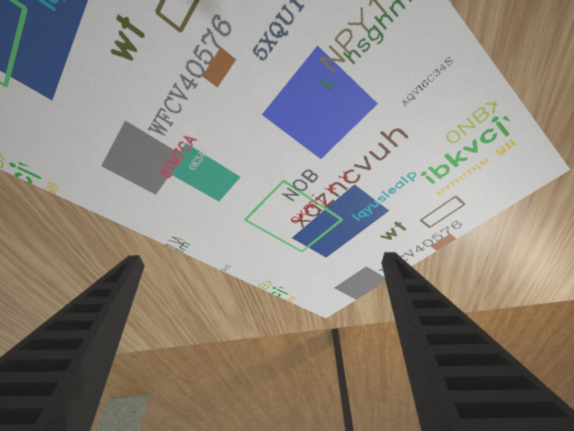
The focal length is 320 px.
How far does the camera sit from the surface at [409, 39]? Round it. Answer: Around 14 centimeters.
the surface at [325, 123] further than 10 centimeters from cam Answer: Yes.
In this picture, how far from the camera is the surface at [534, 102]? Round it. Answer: Around 16 centimeters.
